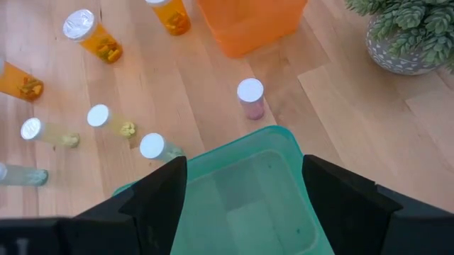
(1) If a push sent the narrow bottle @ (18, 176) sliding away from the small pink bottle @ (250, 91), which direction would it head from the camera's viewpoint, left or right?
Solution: left
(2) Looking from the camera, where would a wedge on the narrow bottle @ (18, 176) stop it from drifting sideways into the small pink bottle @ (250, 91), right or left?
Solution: right
